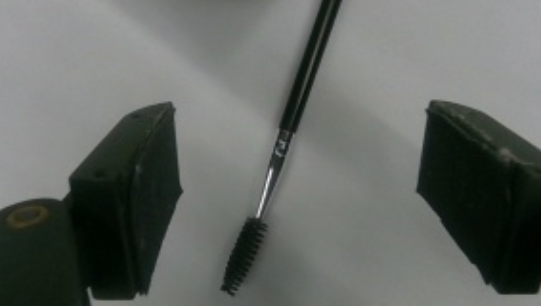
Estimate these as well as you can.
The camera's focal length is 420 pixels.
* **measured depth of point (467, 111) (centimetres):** 9
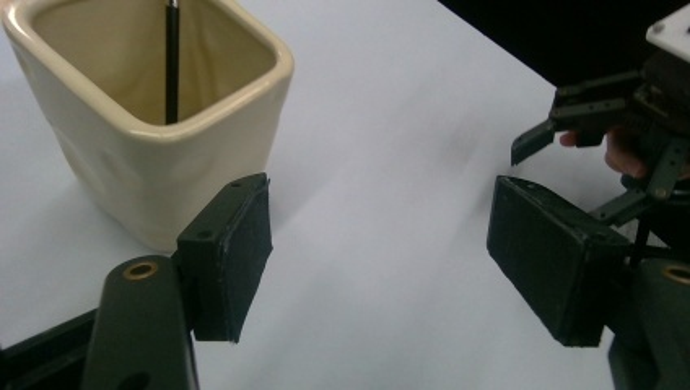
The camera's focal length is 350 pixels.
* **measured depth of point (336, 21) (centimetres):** 37
